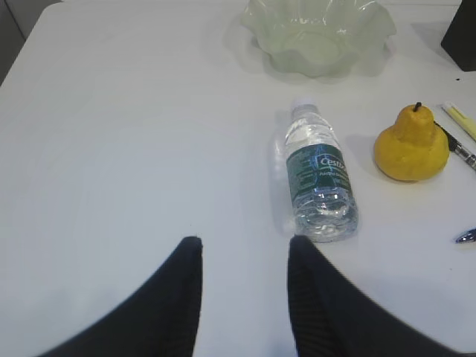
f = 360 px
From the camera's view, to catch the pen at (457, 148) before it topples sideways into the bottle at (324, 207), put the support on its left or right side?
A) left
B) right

A

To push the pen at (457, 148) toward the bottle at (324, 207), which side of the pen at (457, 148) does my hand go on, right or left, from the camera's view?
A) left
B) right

B

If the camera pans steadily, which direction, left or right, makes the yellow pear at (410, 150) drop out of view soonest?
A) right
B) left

B

